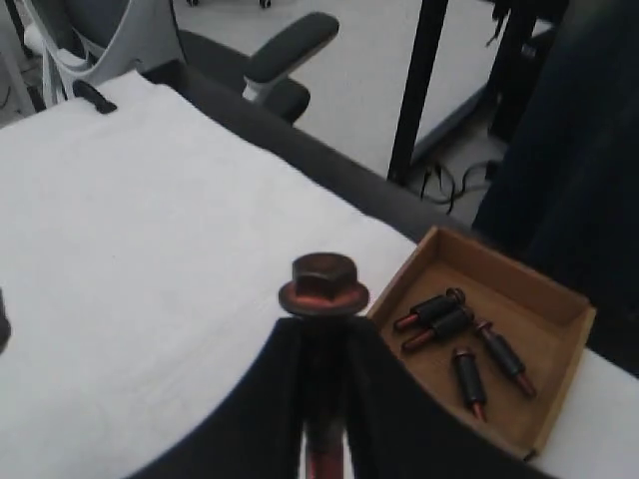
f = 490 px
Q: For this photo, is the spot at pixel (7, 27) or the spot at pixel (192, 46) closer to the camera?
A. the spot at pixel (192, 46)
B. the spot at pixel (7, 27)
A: A
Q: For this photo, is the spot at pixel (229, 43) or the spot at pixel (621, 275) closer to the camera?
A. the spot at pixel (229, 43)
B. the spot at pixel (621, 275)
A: B
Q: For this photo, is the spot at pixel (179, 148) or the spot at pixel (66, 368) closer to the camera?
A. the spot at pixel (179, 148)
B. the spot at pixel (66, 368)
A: B
